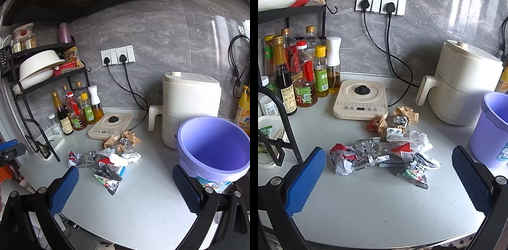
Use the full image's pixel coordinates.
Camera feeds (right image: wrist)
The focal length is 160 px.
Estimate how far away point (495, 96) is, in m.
0.411
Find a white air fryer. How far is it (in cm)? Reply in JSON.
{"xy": [463, 85], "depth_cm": 43.1}
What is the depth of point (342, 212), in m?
0.246
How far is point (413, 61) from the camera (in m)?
0.623
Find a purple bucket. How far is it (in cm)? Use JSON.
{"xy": [505, 129], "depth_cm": 28.4}
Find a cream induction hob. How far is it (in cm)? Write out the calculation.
Location: (360, 100)
Opposite edges: (336, 99), (386, 101)
Size in pixels = sqrt((386 - 336)^2 + (101 - 99)^2) = 50 px
Real size: about 16.9 cm
Depth = focal length * real size / size in pixels = 160 * 16.9 / 50 = 54.1 cm
